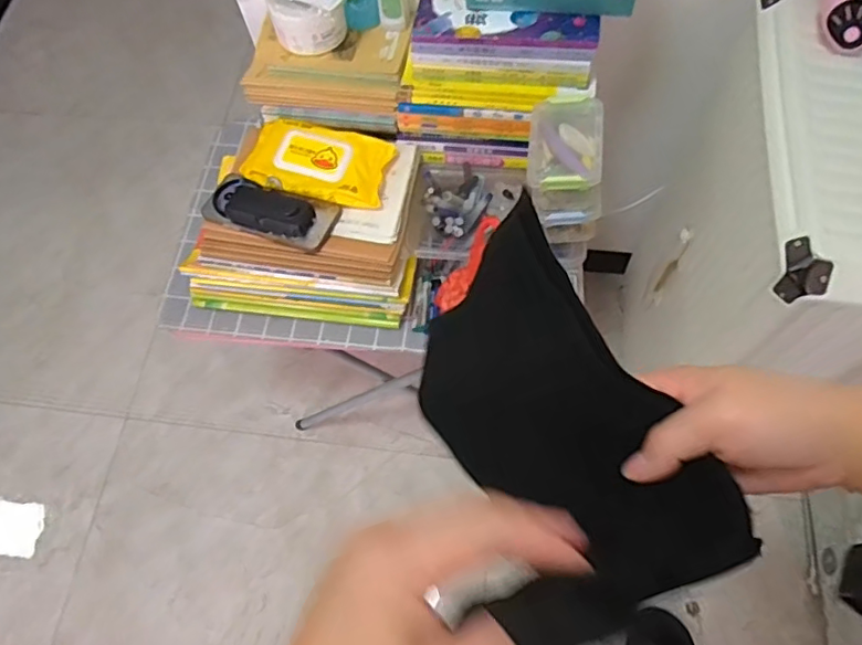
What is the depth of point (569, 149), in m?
0.71
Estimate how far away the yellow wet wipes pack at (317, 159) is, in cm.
83.0
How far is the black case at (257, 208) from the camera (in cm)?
80.5
